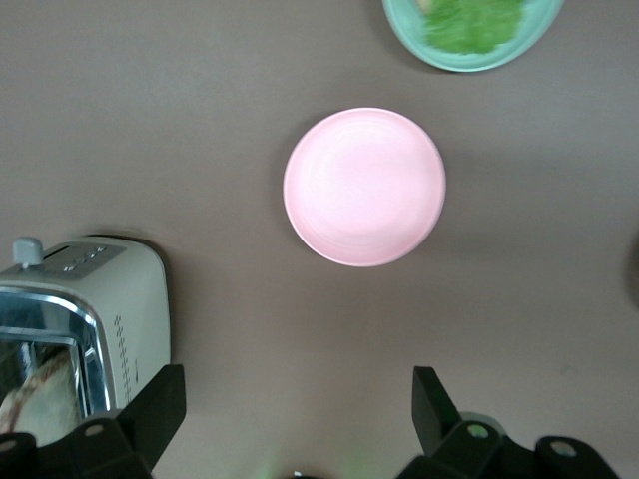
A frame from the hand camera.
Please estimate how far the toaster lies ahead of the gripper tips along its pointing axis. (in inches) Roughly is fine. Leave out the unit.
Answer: 8
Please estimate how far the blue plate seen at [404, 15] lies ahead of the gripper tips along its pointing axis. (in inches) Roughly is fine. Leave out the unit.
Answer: 12
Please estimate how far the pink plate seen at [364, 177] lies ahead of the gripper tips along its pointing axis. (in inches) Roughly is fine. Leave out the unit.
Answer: 14
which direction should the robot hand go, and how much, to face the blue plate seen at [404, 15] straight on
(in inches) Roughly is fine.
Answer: right: 4, up: 12
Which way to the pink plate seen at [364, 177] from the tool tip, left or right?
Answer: right
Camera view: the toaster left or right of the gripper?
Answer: left
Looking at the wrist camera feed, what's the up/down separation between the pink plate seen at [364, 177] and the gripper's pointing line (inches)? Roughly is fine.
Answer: up: 5
